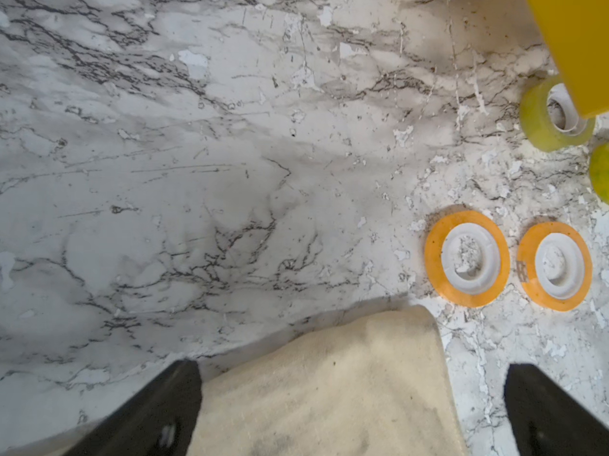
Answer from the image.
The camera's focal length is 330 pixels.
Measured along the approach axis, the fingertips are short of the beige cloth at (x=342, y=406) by 1.6 inches.
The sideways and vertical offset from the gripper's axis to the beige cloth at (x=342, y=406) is 0.2 inches to the left and 3.1 inches down.
